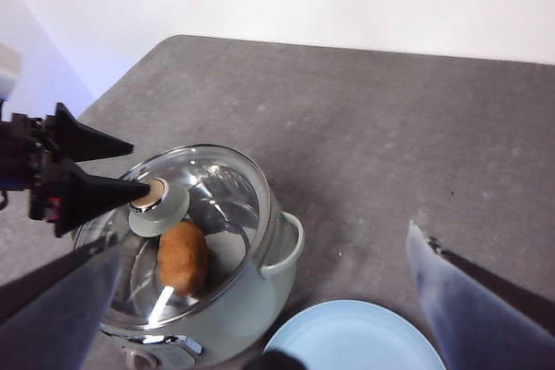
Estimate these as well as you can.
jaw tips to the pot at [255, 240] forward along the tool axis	0.253m.
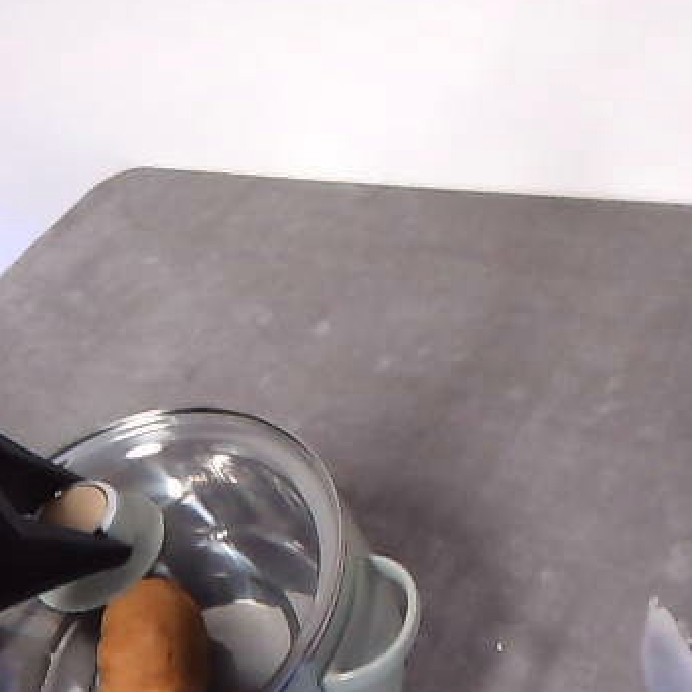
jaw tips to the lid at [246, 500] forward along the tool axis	0.383m.
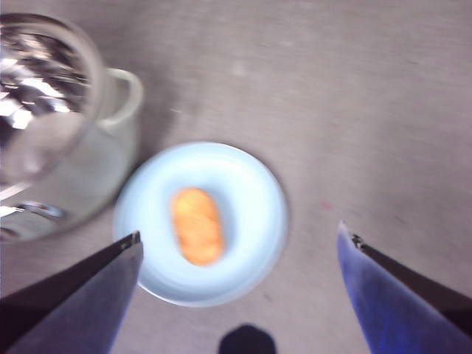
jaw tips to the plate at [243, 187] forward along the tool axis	0.275m.
